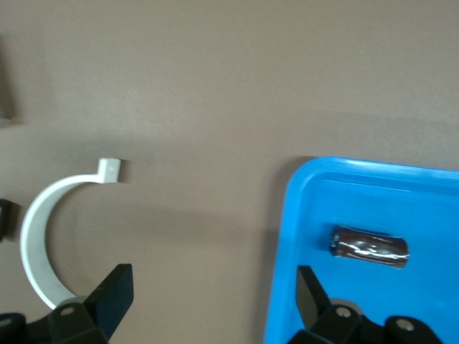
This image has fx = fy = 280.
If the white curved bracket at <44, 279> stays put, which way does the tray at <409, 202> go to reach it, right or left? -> left
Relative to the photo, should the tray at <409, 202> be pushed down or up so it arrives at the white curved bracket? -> down
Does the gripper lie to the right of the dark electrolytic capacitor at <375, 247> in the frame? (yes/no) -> No
